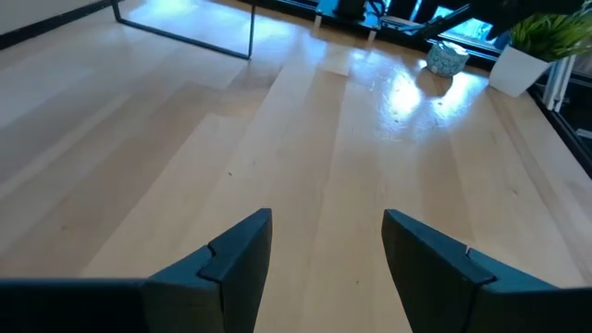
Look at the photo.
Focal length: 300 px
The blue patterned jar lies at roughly 49.2 cm from the camera.
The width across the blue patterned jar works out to 6.1 cm.
